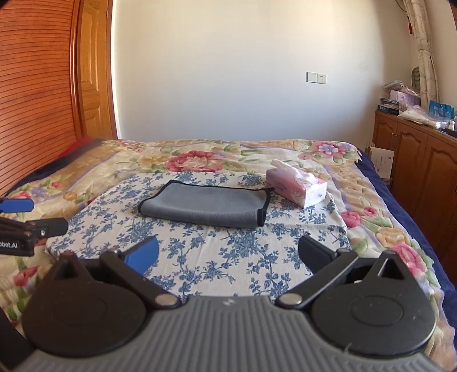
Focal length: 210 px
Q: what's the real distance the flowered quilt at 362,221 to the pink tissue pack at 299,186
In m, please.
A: about 0.202 m
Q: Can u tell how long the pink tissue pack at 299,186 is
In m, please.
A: about 0.171 m
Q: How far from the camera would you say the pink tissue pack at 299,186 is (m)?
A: about 0.492 m
